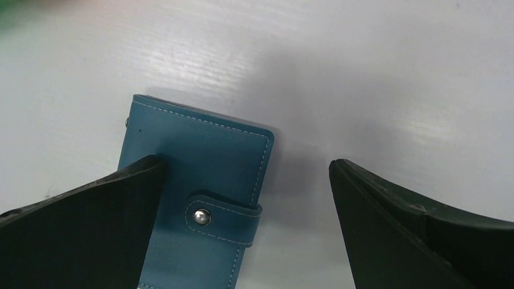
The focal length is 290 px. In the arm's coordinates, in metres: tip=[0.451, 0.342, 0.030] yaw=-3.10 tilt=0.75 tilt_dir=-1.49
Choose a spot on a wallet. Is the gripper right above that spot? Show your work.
Wallet: pixel (214, 149)
Going straight down, the gripper lands at: (247, 164)
Gap right in the image: about -0.017 m
Gap up in the image: about 0.009 m
Image right, in the arm's axes = (cos(yaw), sin(yaw)) = (cos(-3.10), sin(-3.10)) = (-0.999, -0.042)
Image up, in the arm's axes = (-sin(yaw), cos(yaw)) = (0.042, -0.999)
Move = gap right * image right + gap up * image up = -0.017 * (-0.999, -0.042) + 0.009 * (0.042, -0.999) = (0.017, -0.008) m
Target = tip + move = (0.451, 0.342) + (0.017, -0.008) = (0.468, 0.334) m
Length of the move = sqrt(0.017^2 + (-0.008)^2) = 0.019 m
Lined up (within 0.02 m)? 0.019 < 0.02, so yes
